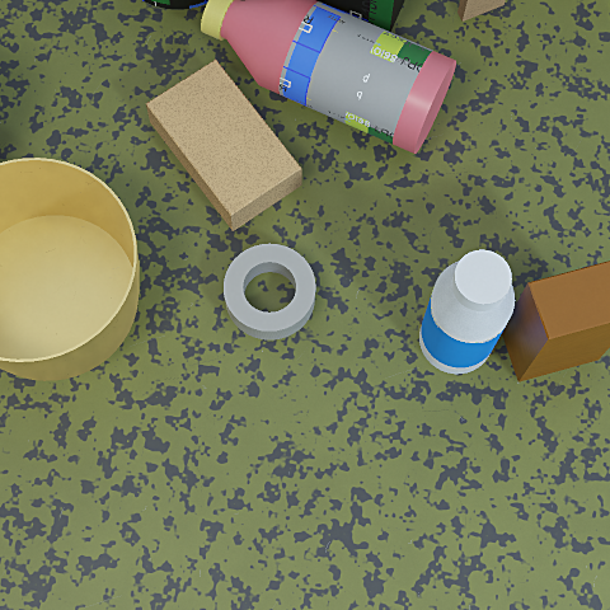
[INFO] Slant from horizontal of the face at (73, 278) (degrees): 0
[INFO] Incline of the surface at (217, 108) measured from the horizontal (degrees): 0
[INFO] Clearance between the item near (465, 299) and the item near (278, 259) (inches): 2.6
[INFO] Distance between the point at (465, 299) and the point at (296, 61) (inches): 7.9
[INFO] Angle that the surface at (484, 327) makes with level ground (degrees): 68
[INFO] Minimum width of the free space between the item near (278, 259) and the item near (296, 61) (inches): 3.5
